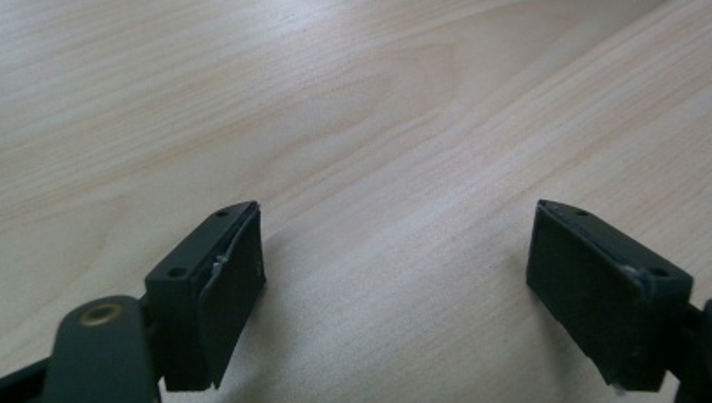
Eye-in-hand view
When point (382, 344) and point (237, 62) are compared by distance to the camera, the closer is point (382, 344).
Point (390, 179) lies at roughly 12.0 centimeters from the camera.
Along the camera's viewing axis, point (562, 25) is 15.0 centimeters out.
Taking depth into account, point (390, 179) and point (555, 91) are 7.0 centimeters apart.
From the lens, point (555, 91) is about 13.5 centimeters away.
